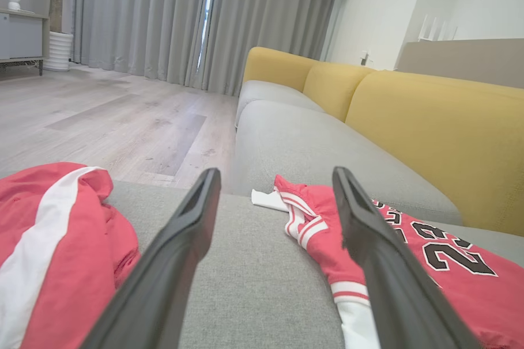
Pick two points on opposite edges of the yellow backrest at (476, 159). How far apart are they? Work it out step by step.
Actual size ≈ 40.4 cm
Edge pixels: (462, 216), (496, 85)
Apparent size = √((496 − 462)² + (216 − 85)²) = 135 px
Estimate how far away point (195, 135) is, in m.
1.848
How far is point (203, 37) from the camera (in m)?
3.392
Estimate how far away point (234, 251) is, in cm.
30.5
